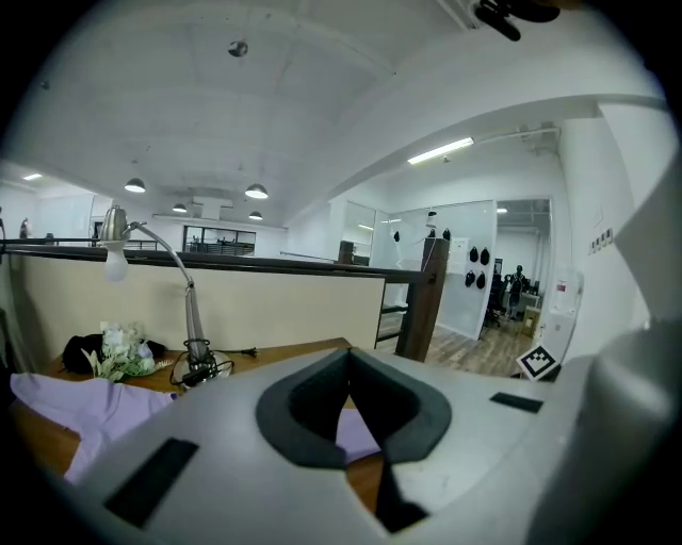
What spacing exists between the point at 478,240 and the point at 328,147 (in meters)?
3.159

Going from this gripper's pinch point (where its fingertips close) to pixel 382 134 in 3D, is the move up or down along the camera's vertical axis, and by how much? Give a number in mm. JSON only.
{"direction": "up", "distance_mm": 1586}

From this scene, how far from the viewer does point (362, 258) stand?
12.483 ft

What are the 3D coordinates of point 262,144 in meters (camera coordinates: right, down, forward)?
(-1.691, -2.602, 2.588)

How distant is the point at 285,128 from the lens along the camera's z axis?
226.3 centimetres

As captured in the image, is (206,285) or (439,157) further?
(439,157)

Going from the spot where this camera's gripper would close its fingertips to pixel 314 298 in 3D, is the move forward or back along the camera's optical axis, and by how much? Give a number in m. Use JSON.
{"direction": "forward", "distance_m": 0.430}

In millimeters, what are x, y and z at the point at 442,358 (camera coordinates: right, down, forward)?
(1197, 1080, 1649)

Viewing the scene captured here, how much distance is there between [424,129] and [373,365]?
1708mm

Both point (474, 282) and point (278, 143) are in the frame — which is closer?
point (474, 282)

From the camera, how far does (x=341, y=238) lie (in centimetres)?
333.7

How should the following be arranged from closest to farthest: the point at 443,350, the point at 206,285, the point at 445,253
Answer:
the point at 206,285
the point at 445,253
the point at 443,350

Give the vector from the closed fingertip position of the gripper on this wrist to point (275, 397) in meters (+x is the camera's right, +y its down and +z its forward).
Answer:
(-0.035, -0.004, -0.060)

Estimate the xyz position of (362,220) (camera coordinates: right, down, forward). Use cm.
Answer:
(42.4, -118.0, 370.9)

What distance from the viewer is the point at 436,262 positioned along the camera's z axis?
1065 millimetres

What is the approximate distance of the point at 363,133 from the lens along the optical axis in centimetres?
174.1

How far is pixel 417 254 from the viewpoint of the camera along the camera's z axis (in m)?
3.276

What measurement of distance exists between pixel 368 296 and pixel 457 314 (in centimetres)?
273.1

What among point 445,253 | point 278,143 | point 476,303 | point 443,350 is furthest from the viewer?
point 278,143

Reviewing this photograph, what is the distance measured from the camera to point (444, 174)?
104.41 inches

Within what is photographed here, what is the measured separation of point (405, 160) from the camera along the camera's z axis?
4.711 ft

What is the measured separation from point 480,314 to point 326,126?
163.19 inches

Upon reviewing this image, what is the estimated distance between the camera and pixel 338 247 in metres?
3.336

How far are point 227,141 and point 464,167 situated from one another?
4673 millimetres

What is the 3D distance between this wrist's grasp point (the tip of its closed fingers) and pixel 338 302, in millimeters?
486

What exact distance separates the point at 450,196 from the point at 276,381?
3625mm
